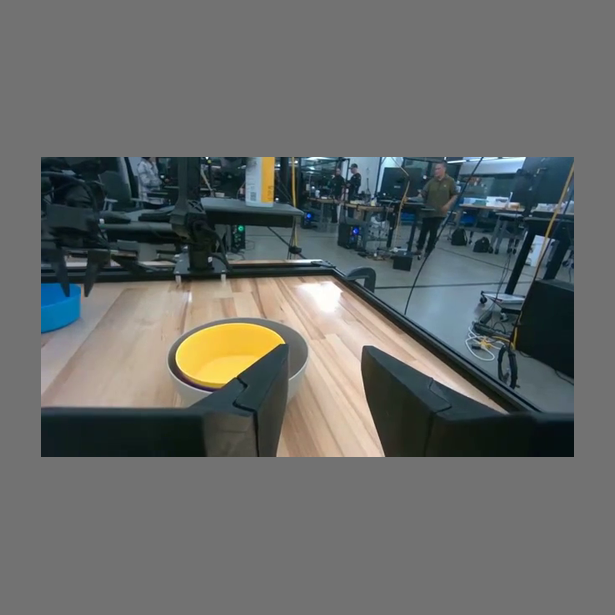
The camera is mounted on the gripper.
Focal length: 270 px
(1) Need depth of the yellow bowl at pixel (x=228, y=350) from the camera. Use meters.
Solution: Looks like 0.362m.
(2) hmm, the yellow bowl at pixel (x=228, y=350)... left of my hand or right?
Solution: Should be left.
